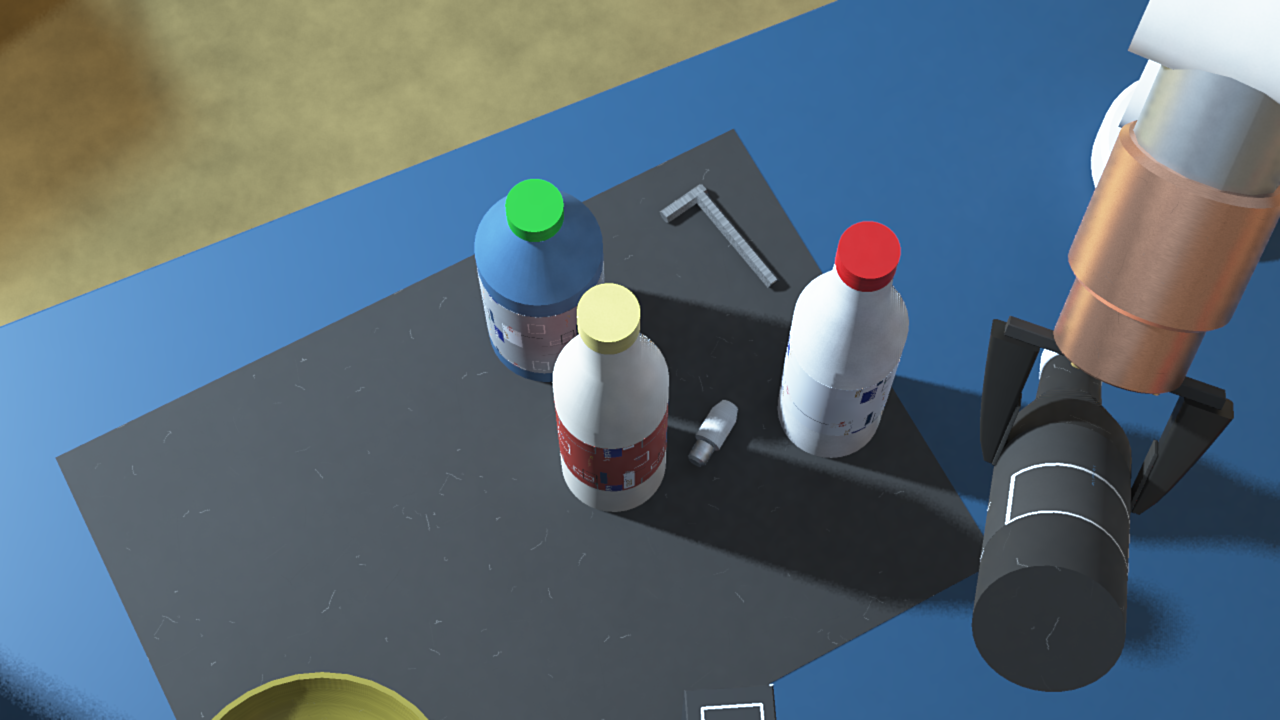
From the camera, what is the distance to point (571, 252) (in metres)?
1.127

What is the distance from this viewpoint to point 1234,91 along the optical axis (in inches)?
32.21

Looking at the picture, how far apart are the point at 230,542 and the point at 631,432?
26.6cm

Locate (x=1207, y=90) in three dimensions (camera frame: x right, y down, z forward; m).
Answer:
(0.218, -0.104, 0.824)

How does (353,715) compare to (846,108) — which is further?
(846,108)

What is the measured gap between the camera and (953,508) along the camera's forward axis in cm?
122.2

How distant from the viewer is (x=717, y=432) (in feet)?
4.010

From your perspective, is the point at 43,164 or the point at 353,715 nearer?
the point at 353,715

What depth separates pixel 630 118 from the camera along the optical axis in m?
1.310

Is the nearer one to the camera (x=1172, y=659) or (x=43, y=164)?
(x=1172, y=659)

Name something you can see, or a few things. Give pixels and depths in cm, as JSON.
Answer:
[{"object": "bottle", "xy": [1057, 539], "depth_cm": 84.9}, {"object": "plug", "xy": [713, 432], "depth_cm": 122.2}]

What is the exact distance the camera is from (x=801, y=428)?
1.205 metres

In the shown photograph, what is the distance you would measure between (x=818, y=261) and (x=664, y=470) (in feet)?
0.530

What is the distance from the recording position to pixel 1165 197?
84.0cm

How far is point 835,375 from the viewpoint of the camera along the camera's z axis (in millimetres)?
1108

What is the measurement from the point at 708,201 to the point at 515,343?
0.162m

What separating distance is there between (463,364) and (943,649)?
321mm

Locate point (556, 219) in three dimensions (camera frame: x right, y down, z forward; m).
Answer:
(-0.043, -0.072, 1.098)
